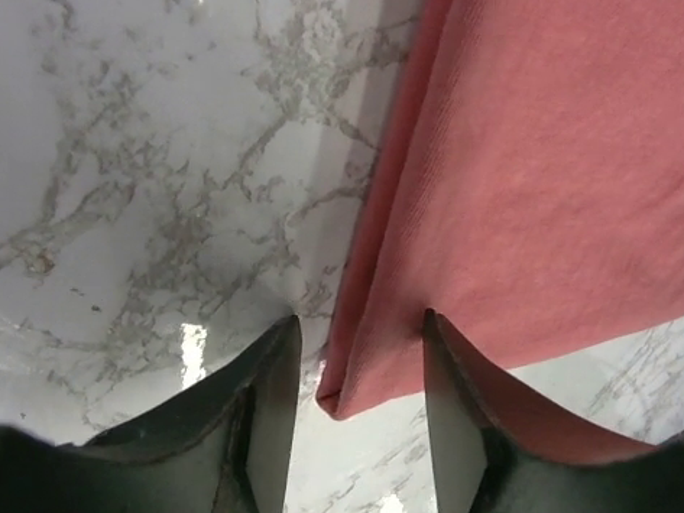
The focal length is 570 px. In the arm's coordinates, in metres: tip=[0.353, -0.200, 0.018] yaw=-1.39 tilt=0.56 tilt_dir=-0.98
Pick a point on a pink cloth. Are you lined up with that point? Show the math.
Pink cloth: pixel (597, 161)
Going straight down, the gripper lands at: (357, 327)
Error right in the image ≈ 0.069 m
Error up in the image ≈ 0.034 m
Image right, in the arm's axes = (cos(yaw), sin(yaw)) = (cos(-1.39), sin(-1.39)) = (0.180, -0.984)
Image up, in the arm's axes = (-sin(yaw), cos(yaw)) = (0.984, 0.180)
Move = error right × image right + error up × image up = 0.069 × (0.180, -0.984) + 0.034 × (0.984, 0.180) = (0.046, -0.062) m
New position = tip + move = (0.353, -0.200) + (0.046, -0.062) = (0.399, -0.262) m
Length of the move = √(0.046² + (-0.062)²) = 0.077 m
Lined up (within 0.02 m)? 0.077 ≥ 0.02, so no
